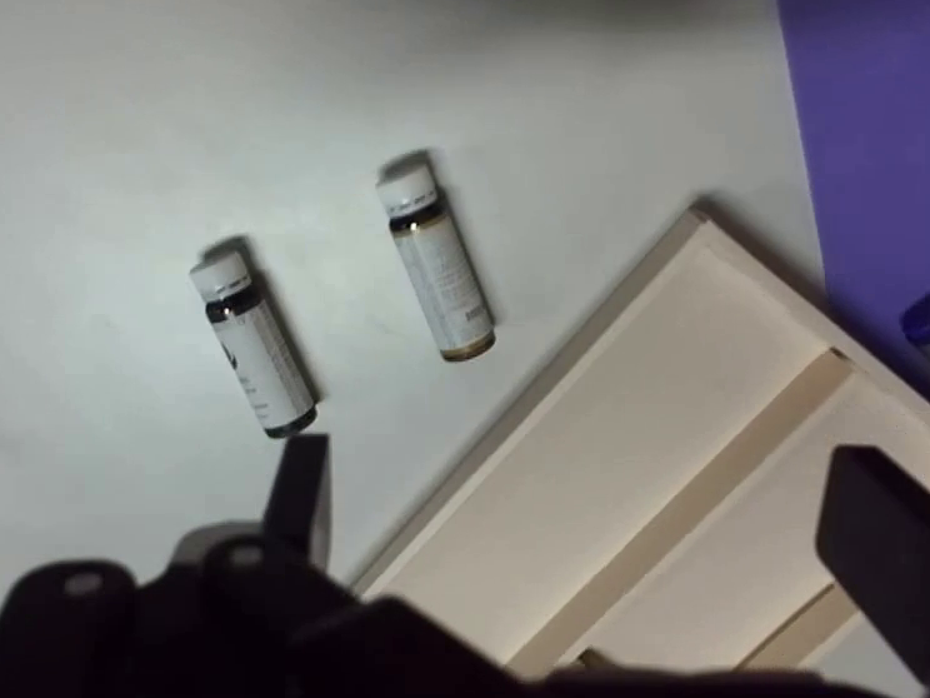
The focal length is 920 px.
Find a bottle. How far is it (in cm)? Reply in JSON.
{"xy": [240, 318], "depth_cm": 36.3}
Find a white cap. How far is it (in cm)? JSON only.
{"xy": [219, 274], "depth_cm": 35.9}
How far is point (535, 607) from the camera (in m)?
0.44
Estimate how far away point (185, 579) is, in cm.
11.7
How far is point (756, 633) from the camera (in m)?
0.44
